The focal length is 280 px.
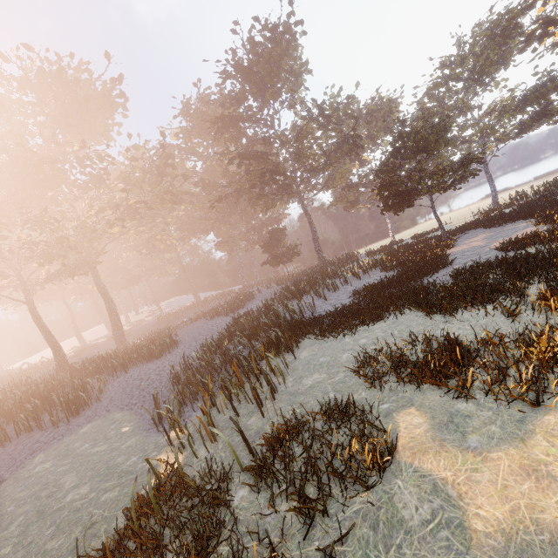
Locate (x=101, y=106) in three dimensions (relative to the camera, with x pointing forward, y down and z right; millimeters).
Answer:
(33375, -20599, -21224)

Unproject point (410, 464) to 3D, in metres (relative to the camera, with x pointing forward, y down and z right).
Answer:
(4.24, 2.82, 2.00)

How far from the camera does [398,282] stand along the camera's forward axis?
14258 mm

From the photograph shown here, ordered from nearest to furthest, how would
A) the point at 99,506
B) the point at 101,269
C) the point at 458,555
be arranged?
the point at 458,555 → the point at 99,506 → the point at 101,269

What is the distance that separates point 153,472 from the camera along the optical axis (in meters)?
6.41

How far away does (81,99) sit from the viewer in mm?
31906

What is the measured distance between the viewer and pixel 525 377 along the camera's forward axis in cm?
497

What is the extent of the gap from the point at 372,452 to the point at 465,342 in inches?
140

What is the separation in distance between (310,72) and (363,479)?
121 feet

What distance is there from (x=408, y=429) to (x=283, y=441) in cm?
256

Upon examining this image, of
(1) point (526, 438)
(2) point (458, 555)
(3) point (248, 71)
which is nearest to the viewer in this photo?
(2) point (458, 555)

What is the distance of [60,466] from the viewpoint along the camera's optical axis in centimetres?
1020

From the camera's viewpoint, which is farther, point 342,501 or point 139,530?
point 139,530

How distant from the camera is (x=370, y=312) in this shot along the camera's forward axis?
11.5 m

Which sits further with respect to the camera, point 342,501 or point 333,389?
point 333,389

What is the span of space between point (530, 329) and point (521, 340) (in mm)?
1172

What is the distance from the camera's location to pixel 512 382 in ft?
16.4

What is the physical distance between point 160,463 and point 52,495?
408cm

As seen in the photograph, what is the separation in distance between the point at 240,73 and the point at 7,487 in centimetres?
3434

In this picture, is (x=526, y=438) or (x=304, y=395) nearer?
(x=526, y=438)

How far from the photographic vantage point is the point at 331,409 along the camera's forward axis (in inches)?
231

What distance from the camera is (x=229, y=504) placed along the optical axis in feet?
15.1

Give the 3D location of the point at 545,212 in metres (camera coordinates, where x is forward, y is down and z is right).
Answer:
(16.14, -3.86, 15.41)
